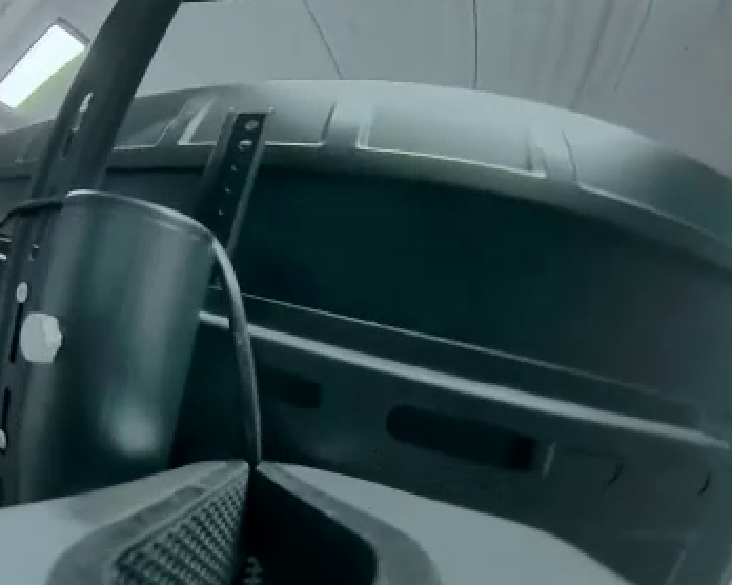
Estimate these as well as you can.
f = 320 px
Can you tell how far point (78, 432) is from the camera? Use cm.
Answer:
Approximately 5.8 centimetres.
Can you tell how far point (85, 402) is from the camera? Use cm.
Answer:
Approximately 5.9 centimetres.
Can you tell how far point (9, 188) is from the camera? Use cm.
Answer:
Approximately 23.7 centimetres.
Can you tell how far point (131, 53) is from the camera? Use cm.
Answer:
Approximately 12.9 centimetres.
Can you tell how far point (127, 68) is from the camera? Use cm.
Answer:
Approximately 12.7 centimetres.
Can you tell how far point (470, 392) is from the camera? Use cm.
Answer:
Approximately 11.4 centimetres.
